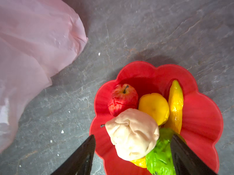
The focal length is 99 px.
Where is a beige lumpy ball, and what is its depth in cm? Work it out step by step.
Position in the image: (132, 133)
Edge pixels: (112, 144), (156, 122)
Size in pixels = sqrt((156 - 112)^2 + (144 - 122)^2) = 49 px
True size ≈ 6.9 cm
Distance = focal length * true size / size in pixels = 99 * 6.9 / 49 = 13.9 cm
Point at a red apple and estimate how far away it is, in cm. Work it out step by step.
Position in the image: (123, 98)
Edge pixels: (108, 103), (137, 92)
Size in pixels = sqrt((137 - 108)^2 + (103 - 92)^2) = 31 px
True size ≈ 5.9 cm
Distance = focal length * true size / size in pixels = 99 * 5.9 / 31 = 18.8 cm
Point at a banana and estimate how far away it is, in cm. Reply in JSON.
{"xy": [175, 106], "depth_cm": 19.3}
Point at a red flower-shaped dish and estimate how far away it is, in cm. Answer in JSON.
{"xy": [202, 113], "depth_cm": 18.9}
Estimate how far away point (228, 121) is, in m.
0.21
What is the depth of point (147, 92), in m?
0.24
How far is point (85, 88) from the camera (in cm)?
28.7
